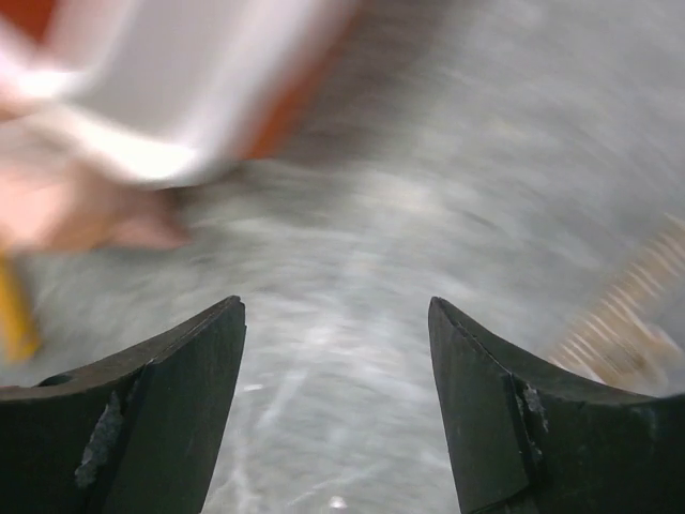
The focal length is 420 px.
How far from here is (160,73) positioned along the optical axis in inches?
7.65

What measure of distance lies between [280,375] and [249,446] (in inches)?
2.63

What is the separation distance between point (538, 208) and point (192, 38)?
0.703 ft

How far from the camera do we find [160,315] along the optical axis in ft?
1.237

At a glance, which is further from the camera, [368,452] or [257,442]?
[257,442]

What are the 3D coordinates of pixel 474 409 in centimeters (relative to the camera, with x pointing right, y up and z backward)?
(2.8, -3.5, -9.4)

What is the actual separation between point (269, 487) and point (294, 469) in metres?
0.030

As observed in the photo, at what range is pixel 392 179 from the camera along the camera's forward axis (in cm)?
29.7

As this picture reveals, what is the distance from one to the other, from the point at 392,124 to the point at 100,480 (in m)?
0.272

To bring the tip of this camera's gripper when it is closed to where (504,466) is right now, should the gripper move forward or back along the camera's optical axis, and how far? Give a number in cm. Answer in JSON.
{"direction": "back", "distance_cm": 7.4}

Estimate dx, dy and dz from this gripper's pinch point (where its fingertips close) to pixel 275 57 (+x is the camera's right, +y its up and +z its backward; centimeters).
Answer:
(-3.2, 11.8, -6.2)

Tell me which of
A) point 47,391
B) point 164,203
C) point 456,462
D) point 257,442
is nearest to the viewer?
point 47,391

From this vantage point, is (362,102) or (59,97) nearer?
(59,97)

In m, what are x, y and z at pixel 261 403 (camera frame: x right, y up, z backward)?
(-0.071, -0.118, -0.335)

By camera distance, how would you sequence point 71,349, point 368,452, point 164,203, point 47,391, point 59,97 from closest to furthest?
point 47,391, point 59,97, point 368,452, point 164,203, point 71,349

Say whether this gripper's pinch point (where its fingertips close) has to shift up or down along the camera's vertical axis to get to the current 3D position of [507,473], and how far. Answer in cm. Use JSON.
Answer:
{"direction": "down", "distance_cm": 2.0}

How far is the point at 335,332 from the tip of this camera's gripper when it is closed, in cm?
16.6

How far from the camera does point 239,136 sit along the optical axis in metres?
0.228

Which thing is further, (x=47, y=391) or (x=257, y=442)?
(x=257, y=442)

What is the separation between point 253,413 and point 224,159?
0.210 meters

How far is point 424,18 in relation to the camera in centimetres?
29.0

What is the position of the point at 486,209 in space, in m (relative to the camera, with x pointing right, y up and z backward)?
(0.088, 0.029, -0.272)

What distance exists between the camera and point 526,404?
68 millimetres

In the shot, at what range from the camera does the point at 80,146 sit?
0.290 m

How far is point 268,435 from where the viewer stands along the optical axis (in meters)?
0.332

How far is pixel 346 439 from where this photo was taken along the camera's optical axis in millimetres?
307

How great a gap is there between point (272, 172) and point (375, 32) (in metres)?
0.129
